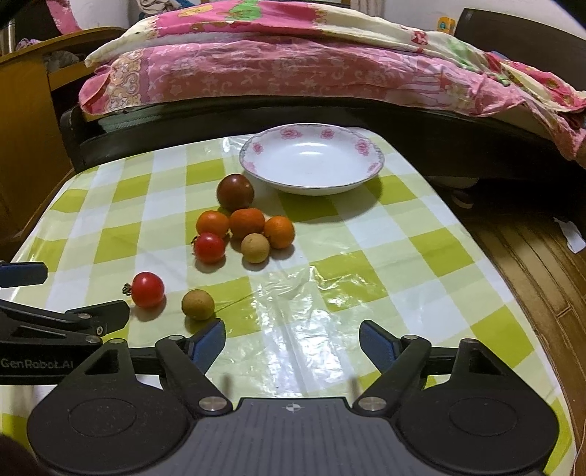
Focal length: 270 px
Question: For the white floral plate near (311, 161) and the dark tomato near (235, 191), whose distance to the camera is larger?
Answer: the white floral plate

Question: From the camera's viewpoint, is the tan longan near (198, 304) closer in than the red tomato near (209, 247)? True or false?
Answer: true

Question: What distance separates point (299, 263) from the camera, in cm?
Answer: 24.7 cm

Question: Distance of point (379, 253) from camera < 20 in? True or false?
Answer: true

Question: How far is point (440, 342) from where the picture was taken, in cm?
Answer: 18.9 cm

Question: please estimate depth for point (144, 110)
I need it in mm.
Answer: 369 mm

